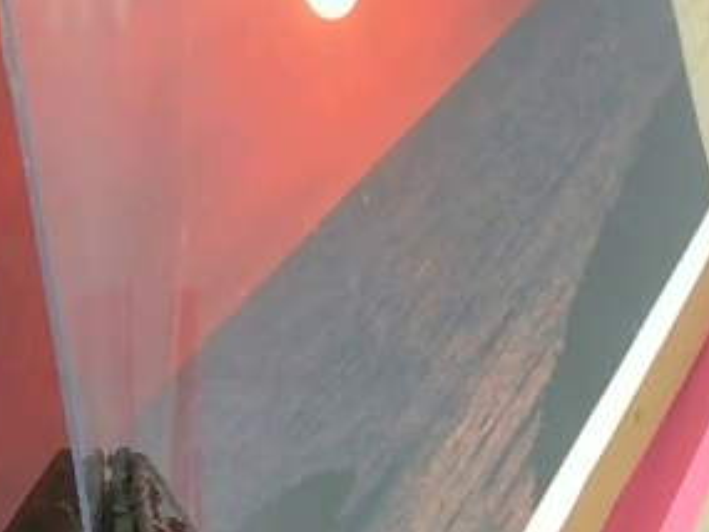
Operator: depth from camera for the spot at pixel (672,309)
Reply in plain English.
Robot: Its depth is about 0.451 meters.
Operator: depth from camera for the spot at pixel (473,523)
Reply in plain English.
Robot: Its depth is about 0.326 meters.
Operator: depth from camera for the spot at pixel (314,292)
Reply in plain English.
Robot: Its depth is about 0.267 meters.
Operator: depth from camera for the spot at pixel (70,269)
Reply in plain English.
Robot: Its depth is about 0.203 meters.
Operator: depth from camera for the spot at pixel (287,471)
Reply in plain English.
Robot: Its depth is about 0.257 meters.
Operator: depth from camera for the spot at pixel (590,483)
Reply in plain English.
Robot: Its depth is about 0.391 meters.
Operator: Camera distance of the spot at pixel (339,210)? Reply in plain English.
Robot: Estimated at 0.276 meters.
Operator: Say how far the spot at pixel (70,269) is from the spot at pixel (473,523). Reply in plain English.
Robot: They're about 0.168 meters apart.
